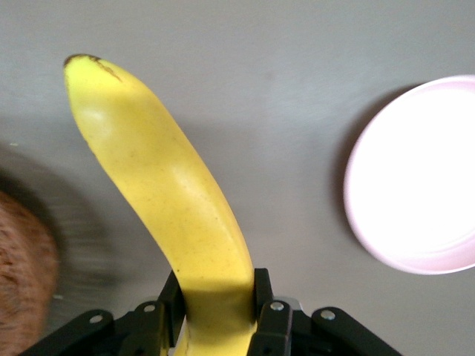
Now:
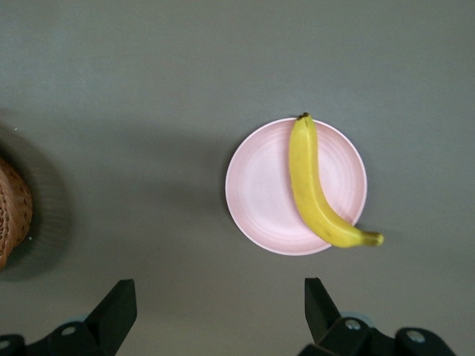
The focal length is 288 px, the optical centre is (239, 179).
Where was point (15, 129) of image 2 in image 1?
[13, 144]
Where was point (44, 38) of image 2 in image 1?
out of view
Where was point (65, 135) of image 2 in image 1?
hidden
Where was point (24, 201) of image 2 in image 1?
[43, 248]
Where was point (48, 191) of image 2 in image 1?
[75, 228]
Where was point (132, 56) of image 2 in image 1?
[181, 11]
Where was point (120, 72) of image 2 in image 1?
[165, 38]
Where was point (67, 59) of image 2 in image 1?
[80, 27]
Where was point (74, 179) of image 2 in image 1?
[111, 206]
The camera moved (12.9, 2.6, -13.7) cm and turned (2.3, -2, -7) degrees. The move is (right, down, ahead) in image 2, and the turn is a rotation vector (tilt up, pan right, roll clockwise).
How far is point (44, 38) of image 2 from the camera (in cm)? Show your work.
Same point in image 1: out of view, so can't triangulate
Depth: about 42.1 cm
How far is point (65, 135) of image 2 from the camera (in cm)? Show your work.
Same point in image 1: hidden, so can't triangulate
Depth: about 44.0 cm
